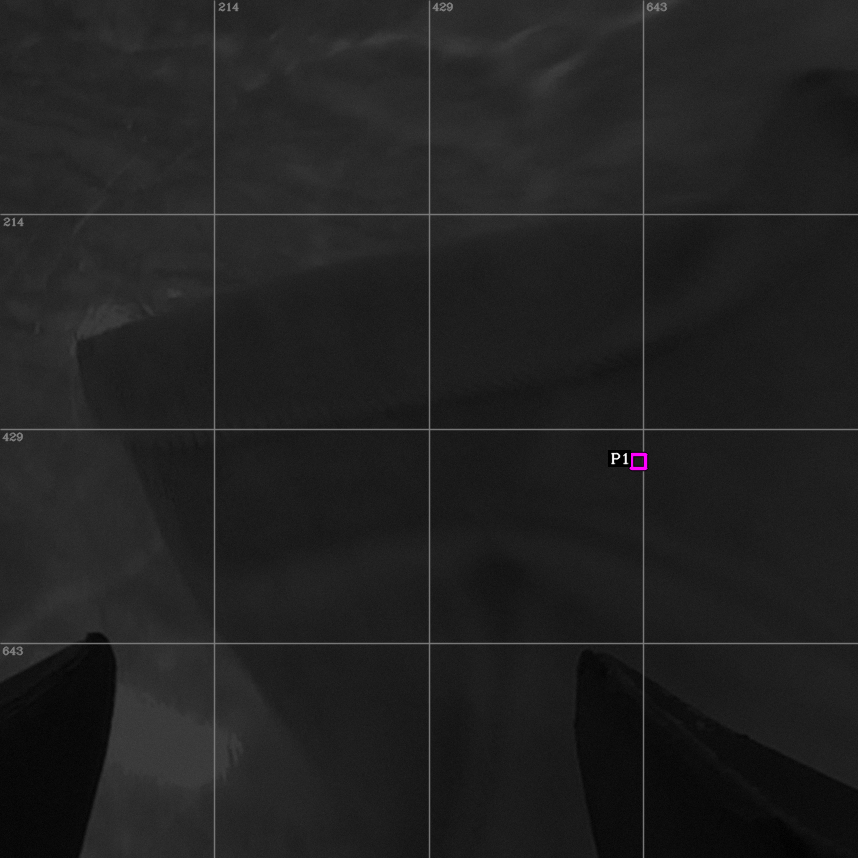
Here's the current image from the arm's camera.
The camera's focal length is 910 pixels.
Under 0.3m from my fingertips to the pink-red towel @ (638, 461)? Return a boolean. True
